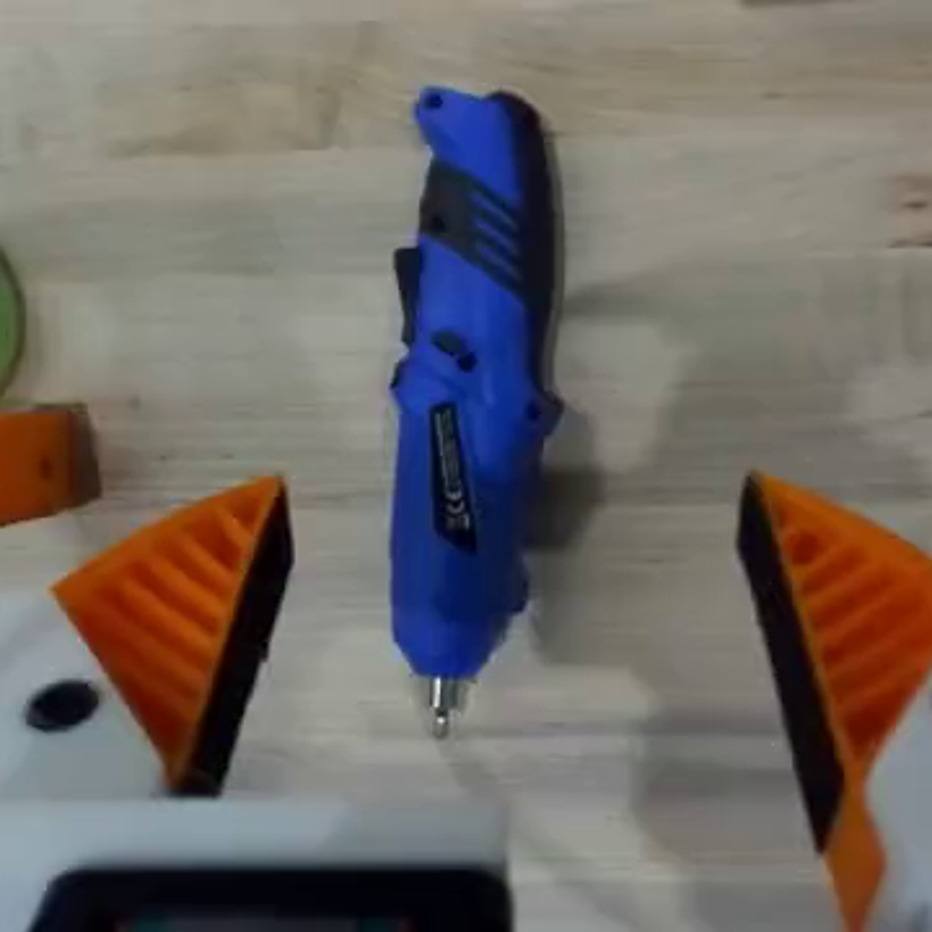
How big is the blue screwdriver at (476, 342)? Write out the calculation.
Actual size: about 19.6 cm
Endpoints: (476, 97), (476, 671)
Size in pixels = 671 - 97 = 574 px
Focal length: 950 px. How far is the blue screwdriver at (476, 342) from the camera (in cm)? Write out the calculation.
Distance from the camera = focal length * actual size / size in pixels = 950 * 19.6 / 574 = 32.4 cm
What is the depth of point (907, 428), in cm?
34.6
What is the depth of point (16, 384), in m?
0.372
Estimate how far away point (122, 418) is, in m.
0.370
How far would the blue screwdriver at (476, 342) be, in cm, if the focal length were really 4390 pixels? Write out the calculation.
Distance from the camera = focal length * actual size / size in pixels = 4390 * 19.6 / 574 = 149.9 cm
